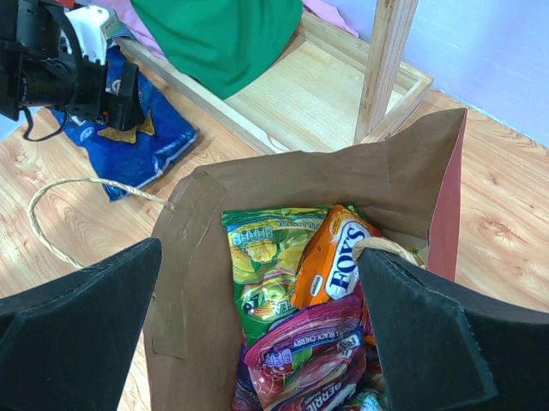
purple packet pixel: (313, 356)
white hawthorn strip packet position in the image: No white hawthorn strip packet visible.
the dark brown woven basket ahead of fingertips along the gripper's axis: Dark brown woven basket not found.
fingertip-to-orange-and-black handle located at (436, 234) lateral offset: Not in the image.
